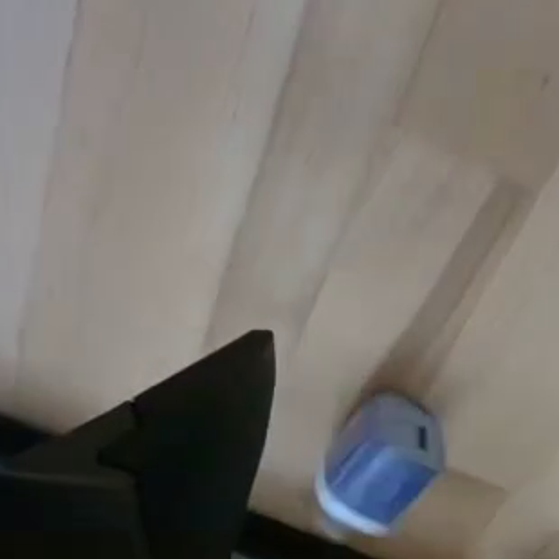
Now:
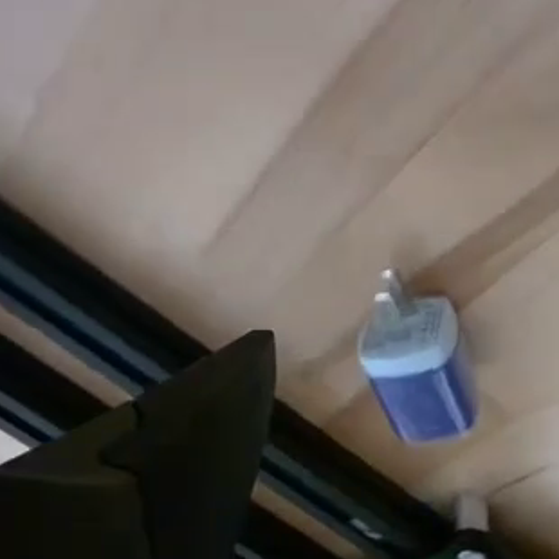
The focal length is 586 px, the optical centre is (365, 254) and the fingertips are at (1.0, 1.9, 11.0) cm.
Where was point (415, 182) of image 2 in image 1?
[332, 308]
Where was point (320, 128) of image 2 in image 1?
[238, 289]
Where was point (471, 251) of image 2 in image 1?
[408, 349]
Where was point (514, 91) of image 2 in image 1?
[379, 216]
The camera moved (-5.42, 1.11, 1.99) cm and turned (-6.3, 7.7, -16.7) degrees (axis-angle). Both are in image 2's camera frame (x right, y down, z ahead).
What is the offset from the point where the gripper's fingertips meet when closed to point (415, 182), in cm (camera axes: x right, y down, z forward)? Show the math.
In image 1: (332, 308)
Lens distortion: small
With the camera's turn undone = (332, 308) rotated by (6.3, -7.7, 16.7) degrees = (248, 221)
Shift in x = 248 − 415 = -167 px
Pixels from centre = 248 − 365 = -117 px
Depth = (focal length × move right − pixels from centre × move ahead) / shift = (586 × (-5.42) − (-117) × 1.99) / (-167) = (-3176.12 − (-232.83)) / (-167) = -2943.29 / (-167) = 17.6 cm
Right of the camera = (x − centre x) × depth / focal length = (415 − 365) × 17.6 / 586 = 1.5 cm
Down from the camera = (y − centre y) × depth / focal length = (182 − 254) × 17.6 / 586 = -2.2 cm
Offset = (right, down, depth) − fingertips = (1.5, -2.2, 17.6) − (1.0, 1.9, 11.0) = (0.5, -4.1, 6.6) cm
Between the fingers? no
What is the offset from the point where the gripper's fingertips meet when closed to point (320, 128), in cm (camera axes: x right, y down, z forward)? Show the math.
In image 1: (238, 289)
Lens distortion: small
With the camera's turn undone = (238, 289) rotated by (6.3, -7.7, 16.7) degrees = (158, 174)
Shift in x = 158 − 320 = -162 px
Pixels from centre = 158 − 365 = -207 px
Depth = (focal length × move right − pixels from centre × move ahead) / shift = (586 × (-5.42) − (-207) × 1.99) / (-162) = (-3176.12 − (-411.93)) / (-162) = -2764.19 / (-162) = 17.1 cm
Right of the camera = (x − centre x) × depth / focal length = (320 − 365) × 17.1 / 586 = -1.3 cm
Down from the camera = (y − centre y) × depth / focal length = (128 − 254) × 17.1 / 586 = -3.7 cm
Offset = (right, down, depth) − fingertips = (-1.3, -3.7, 17.1) − (1.0, 1.9, 11.0) = (-2.3, -5.6, 6.1) cm
Between the fingers? no
